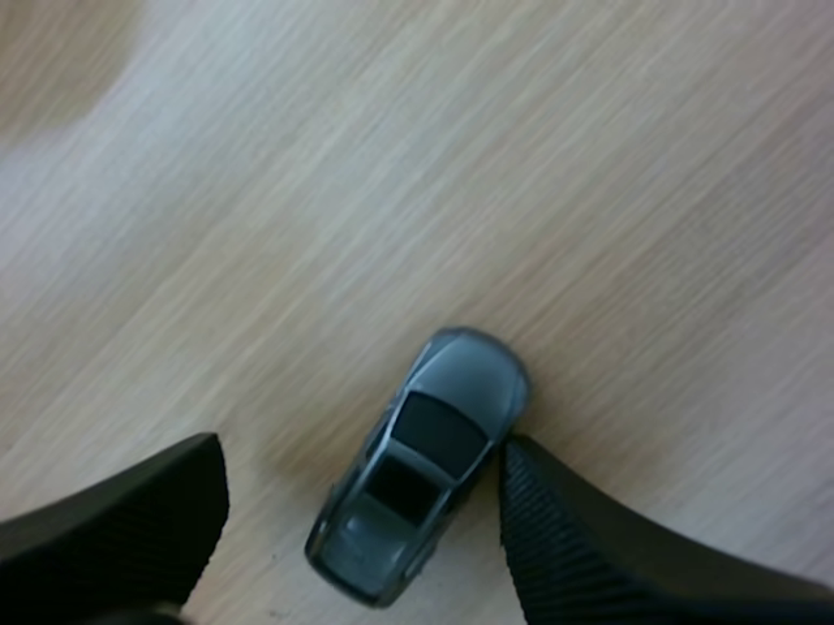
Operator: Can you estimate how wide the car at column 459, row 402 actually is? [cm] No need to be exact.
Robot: I'd say 2 centimeters.
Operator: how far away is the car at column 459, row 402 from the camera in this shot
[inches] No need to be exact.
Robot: Depth: 4 inches.
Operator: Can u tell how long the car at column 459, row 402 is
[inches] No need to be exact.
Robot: close to 2 inches
